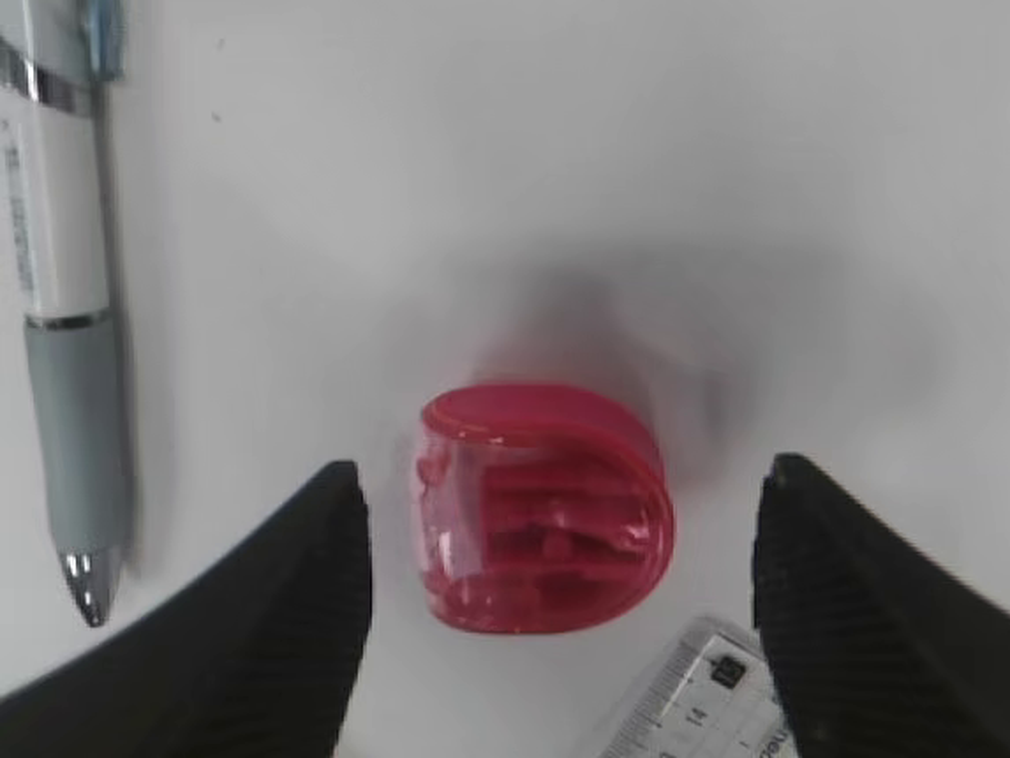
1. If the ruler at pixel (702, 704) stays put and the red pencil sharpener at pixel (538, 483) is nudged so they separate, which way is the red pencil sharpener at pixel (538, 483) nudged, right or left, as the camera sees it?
left
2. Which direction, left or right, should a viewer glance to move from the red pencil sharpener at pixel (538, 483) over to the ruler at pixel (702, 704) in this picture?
right
